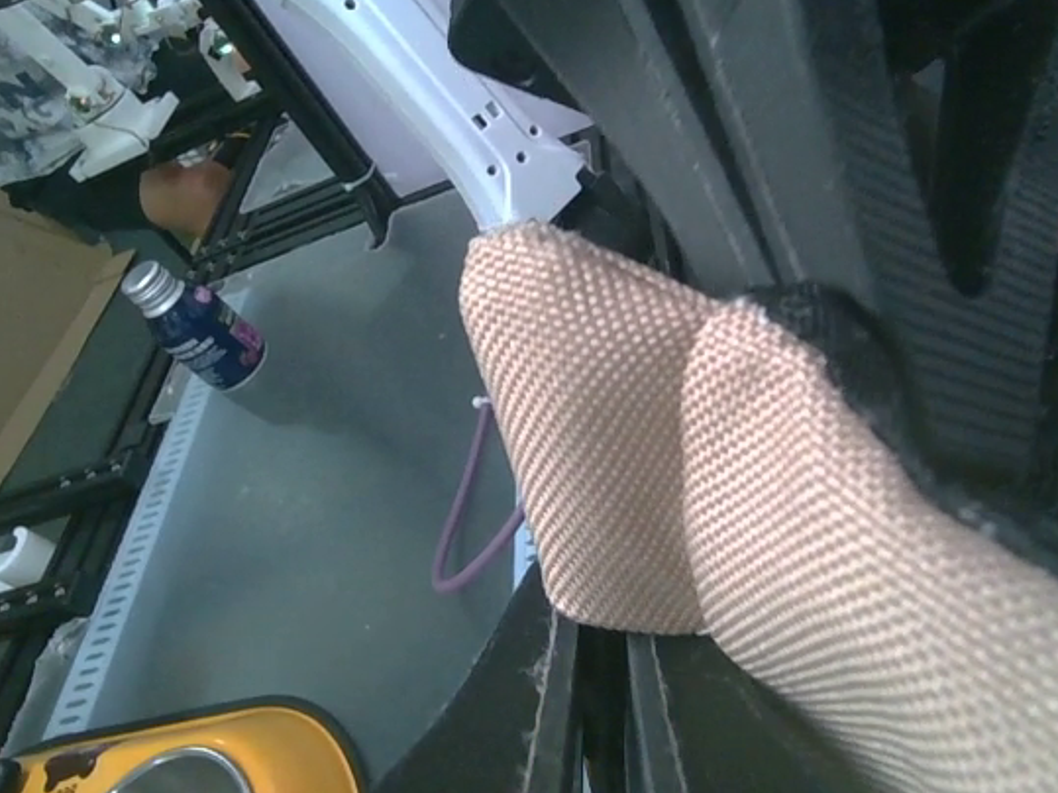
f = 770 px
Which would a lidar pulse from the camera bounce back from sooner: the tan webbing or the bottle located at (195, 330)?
the tan webbing
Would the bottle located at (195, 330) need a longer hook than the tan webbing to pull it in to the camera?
yes
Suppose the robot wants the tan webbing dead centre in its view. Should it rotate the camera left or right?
right
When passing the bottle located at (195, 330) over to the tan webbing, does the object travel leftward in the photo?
no
